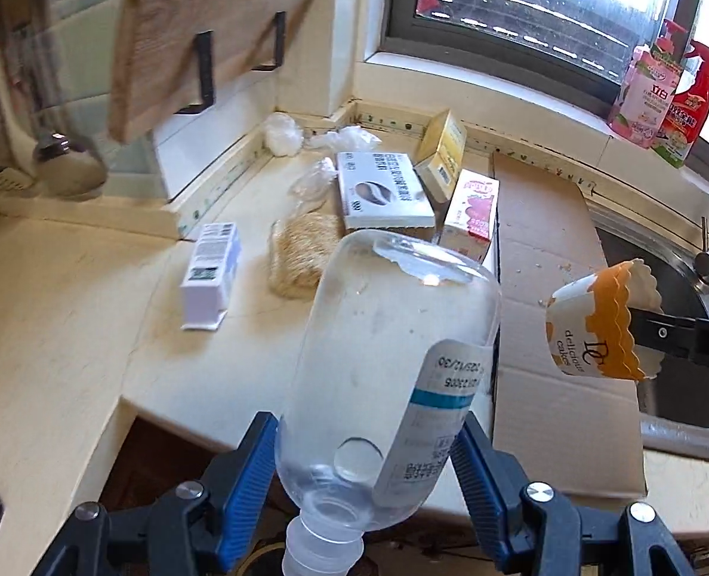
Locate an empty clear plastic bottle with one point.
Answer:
(391, 376)

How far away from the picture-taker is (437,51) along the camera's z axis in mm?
568

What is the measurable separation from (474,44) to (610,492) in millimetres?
721

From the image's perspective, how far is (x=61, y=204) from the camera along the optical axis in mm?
374

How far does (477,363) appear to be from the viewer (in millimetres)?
91

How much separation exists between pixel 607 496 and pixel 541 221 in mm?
340

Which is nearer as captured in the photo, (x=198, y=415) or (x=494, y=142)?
(x=198, y=415)

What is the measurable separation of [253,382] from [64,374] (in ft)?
0.627

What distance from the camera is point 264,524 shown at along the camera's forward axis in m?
0.766

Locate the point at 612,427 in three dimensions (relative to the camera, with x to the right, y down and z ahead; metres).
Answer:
(0.227, 0.116, 0.247)

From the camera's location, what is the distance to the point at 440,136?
43.8 centimetres

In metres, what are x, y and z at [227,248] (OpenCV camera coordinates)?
(-0.115, -0.037, 0.318)

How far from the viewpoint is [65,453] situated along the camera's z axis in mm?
209

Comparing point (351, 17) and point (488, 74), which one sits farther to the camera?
point (488, 74)

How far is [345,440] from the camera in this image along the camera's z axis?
0.083 meters

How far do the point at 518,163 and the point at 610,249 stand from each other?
21.2cm

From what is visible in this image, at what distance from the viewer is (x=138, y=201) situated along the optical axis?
355 millimetres
